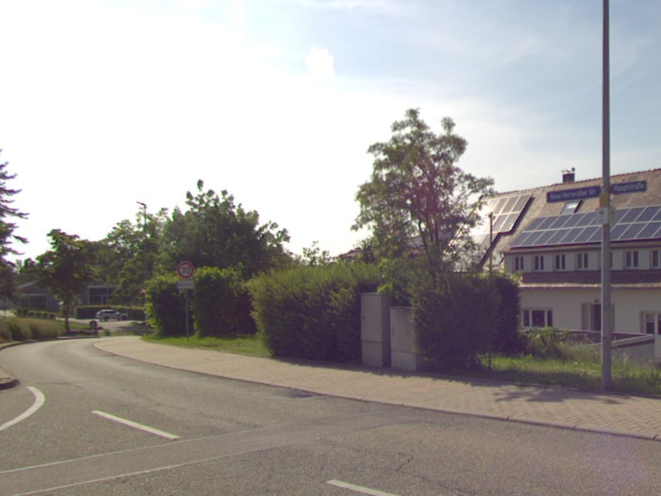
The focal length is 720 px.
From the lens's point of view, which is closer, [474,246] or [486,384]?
[486,384]

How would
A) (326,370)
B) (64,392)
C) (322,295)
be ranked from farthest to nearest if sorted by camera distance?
(322,295), (326,370), (64,392)

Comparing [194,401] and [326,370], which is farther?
[326,370]

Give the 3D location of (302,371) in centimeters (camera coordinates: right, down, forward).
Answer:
(-54, 248, 1510)

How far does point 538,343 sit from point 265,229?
85.5 feet

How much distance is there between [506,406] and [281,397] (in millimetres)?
3999

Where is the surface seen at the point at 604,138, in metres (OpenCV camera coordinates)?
(4.00, -1.57, 10.22)

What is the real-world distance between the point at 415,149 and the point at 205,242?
28812 mm

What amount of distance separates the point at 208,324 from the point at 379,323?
705 inches

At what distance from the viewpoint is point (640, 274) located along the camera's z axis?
3415 cm

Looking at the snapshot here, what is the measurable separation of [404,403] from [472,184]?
21.0 ft

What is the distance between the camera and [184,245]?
136 ft

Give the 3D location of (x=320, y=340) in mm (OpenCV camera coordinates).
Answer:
(-193, 2020, 16348)

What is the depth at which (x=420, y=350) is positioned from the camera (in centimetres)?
1322

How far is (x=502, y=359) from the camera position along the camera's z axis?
15.8 metres

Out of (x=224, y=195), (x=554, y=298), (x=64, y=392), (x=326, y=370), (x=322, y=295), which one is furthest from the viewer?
(x=224, y=195)

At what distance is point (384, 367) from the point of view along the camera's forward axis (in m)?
14.3

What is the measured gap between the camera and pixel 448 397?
10.6 meters

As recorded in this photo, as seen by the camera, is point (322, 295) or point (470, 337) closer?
point (470, 337)

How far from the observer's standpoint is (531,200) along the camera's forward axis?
152 feet

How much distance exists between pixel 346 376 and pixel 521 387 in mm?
3736

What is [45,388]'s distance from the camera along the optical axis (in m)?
14.4

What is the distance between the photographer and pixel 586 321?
37290 millimetres
